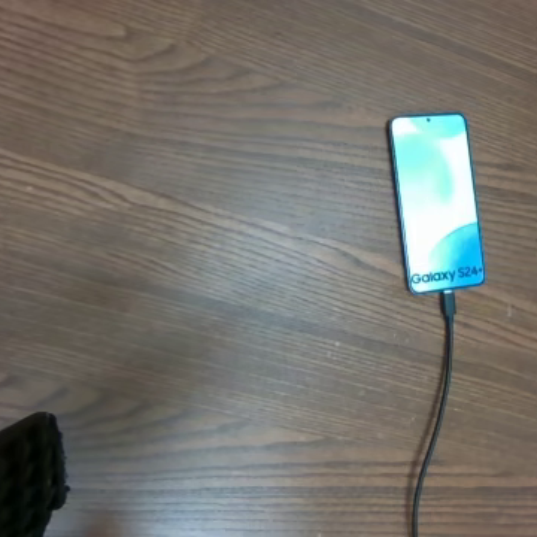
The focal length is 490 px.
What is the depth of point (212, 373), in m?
0.39
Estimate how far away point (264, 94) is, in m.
0.41
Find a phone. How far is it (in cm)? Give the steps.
Pixel: (440, 231)
Opposite edges: (426, 114), (448, 290)
Size in pixels = √((448 − 426)² + (290 − 114)²) = 177 px
Actual size ≈ 15.7 cm
Depth = focal length × actual size / size in pixels = 490 × 15.7 / 177 = 43.5 cm
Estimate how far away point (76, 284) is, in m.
0.37
